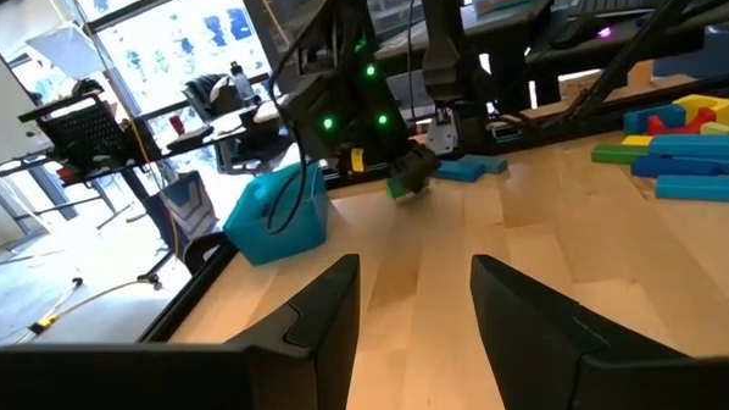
Given pixel 352,325 and pixel 424,65, return the one farther from the camera. -> pixel 424,65
What distance is pixel 595,328 from the camera at (inches)? -> 2.5 in
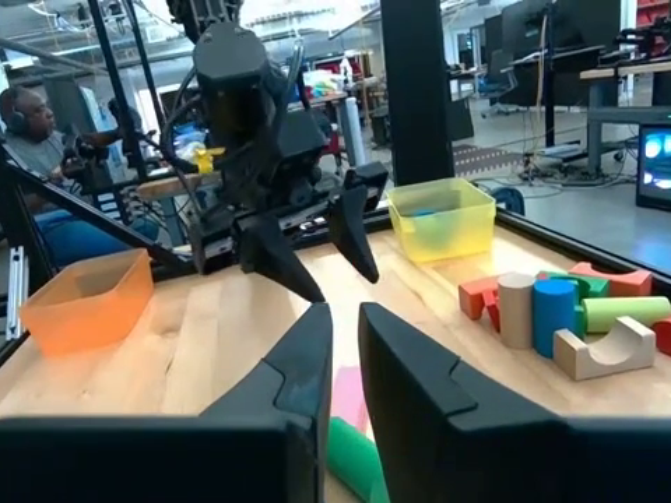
Given pixel 220,76 and pixel 663,34, return the one farther from the camera. -> pixel 663,34
What distance is pixel 589,201 from the camera at (inches)? -> 129.4 in
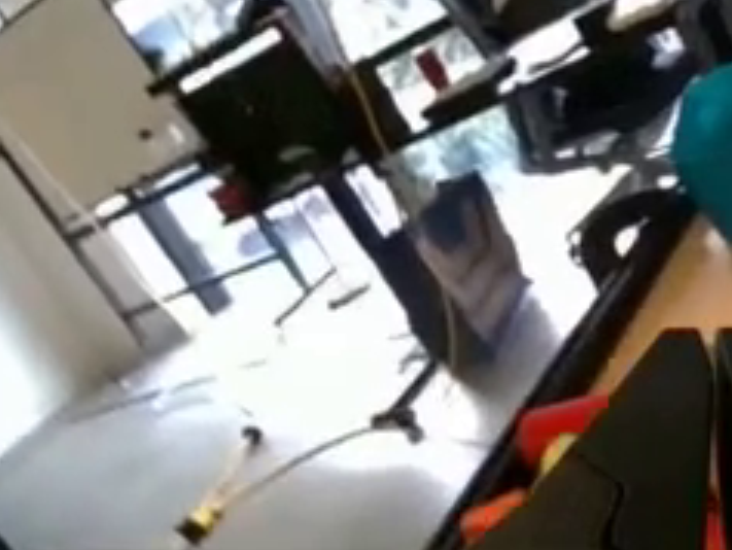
Given pixel 248,322 and pixel 412,270, return the one farther from the camera. -> pixel 248,322
What distance is pixel 542,341 from the camera at (inches)? -> 117.5 in
